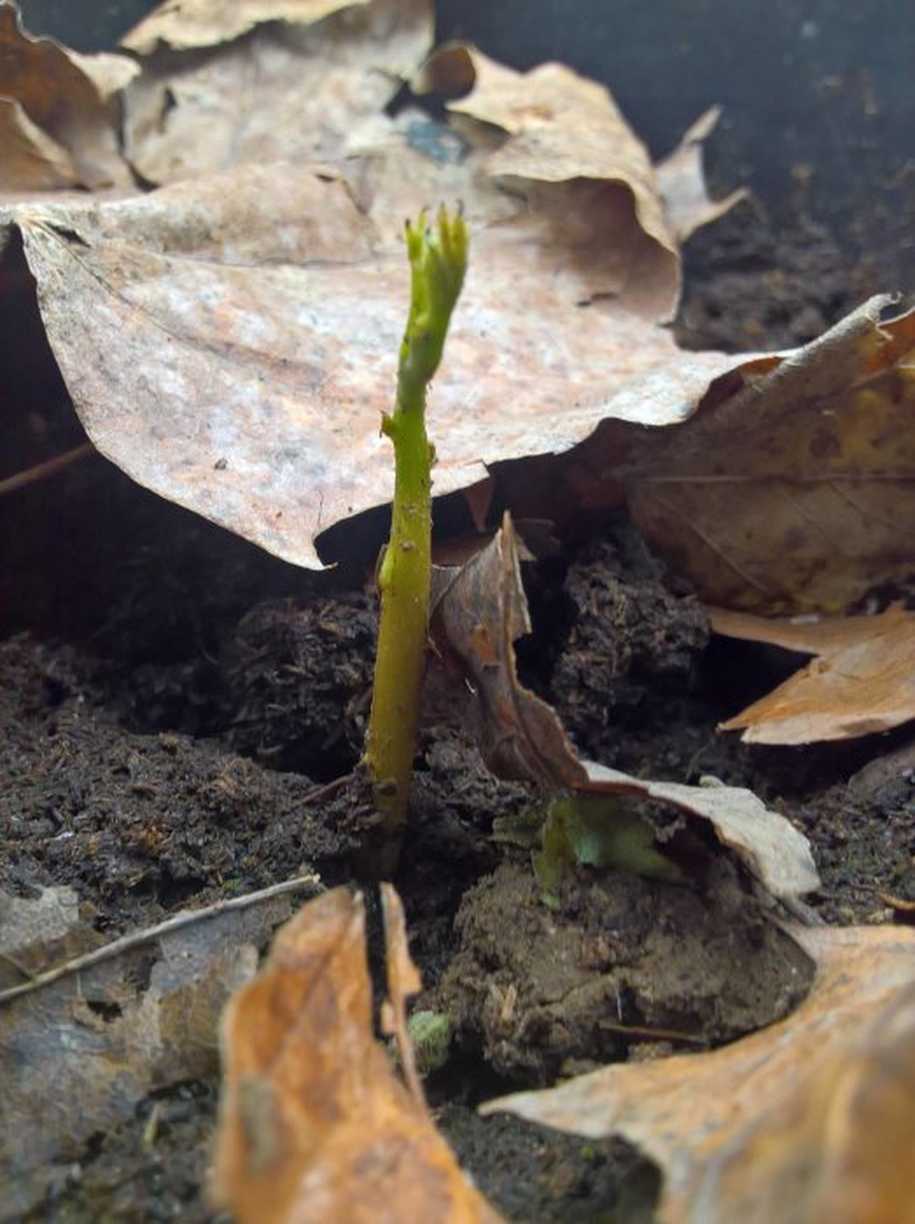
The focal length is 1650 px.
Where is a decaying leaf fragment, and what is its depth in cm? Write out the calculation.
Position in the image: (539, 730)
Edges: (434, 607), (798, 894)
Span in the image = √((798 − 434)² + (894 − 607)²) = 464 px
True span ≈ 3.8 cm
Depth = focal length × true span / span in the image = 1650 × 3.8 / 464 = 13.5 cm
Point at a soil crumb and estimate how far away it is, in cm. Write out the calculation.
Position in the image: (613, 969)
Edges: (441, 983), (805, 955)
Span in the image = √((805 − 441)² + (983 − 955)²) = 365 px
True span ≈ 3.0 cm
Depth = focal length × true span / span in the image = 1650 × 3.0 / 365 = 13.6 cm
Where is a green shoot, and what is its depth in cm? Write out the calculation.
Position in the image: (412, 523)
Edges: (385, 869), (443, 208)
Span in the image = √((443 − 385)² + (869 − 208)²) = 664 px
True span ≈ 5.4 cm
Depth = focal length × true span / span in the image = 1650 × 5.4 / 664 = 13.4 cm
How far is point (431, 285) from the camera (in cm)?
12.4
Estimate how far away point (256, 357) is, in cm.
17.7
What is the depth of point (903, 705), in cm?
15.6
